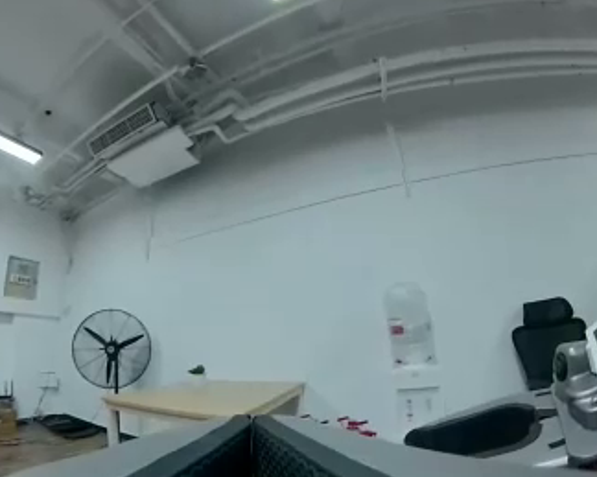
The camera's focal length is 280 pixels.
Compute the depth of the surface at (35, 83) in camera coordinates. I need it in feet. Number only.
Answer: 5.7
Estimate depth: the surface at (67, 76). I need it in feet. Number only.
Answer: 5.9
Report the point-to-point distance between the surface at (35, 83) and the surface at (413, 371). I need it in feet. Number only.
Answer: 12.3
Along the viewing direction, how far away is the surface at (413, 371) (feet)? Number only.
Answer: 4.8
